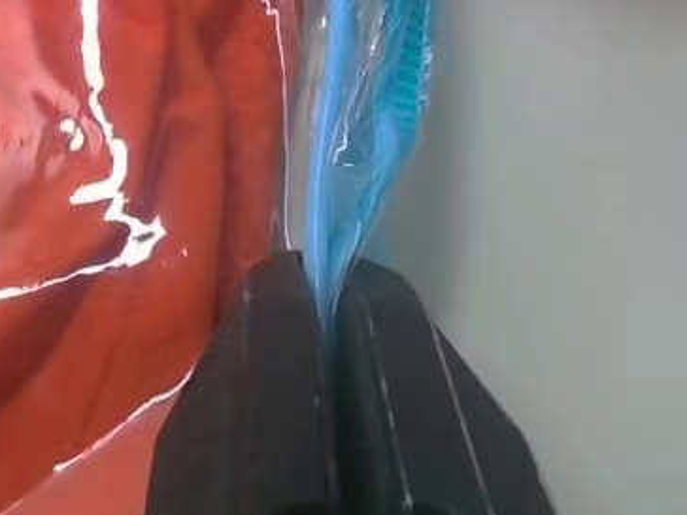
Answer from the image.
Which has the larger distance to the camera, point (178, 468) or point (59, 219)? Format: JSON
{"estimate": "point (59, 219)"}

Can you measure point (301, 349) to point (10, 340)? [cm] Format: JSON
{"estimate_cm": 5.6}

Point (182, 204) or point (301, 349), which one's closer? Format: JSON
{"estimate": "point (301, 349)"}

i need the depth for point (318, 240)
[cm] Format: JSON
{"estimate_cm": 8.8}

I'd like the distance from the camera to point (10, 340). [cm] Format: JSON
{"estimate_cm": 10.5}

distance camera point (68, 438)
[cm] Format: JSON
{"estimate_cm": 10.7}

